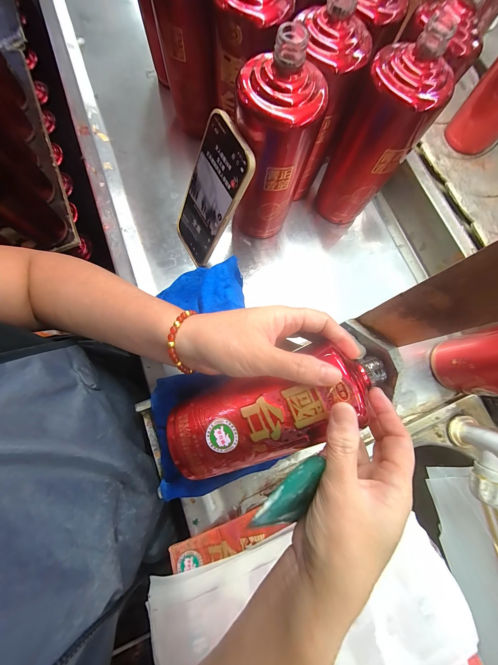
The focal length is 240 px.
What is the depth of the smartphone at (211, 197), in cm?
28.6
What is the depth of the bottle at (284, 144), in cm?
27.6
